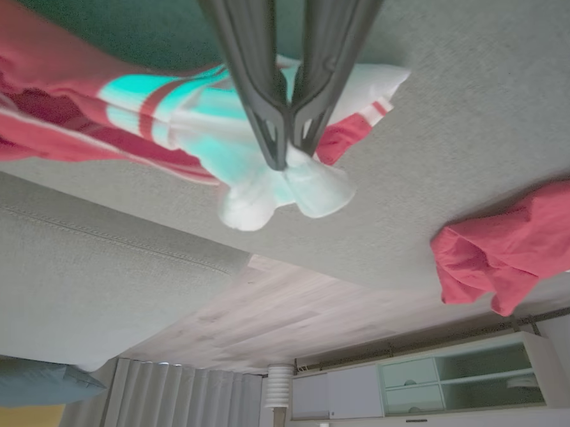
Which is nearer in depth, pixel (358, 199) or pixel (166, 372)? pixel (358, 199)
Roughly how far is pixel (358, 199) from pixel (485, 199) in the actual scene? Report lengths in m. 0.12m
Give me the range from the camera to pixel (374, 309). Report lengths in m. 1.81m
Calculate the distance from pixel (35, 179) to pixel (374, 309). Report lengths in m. 1.79m
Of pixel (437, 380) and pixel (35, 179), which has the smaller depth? pixel (35, 179)
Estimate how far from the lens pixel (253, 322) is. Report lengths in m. 2.04m
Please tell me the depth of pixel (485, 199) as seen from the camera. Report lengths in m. 0.28m
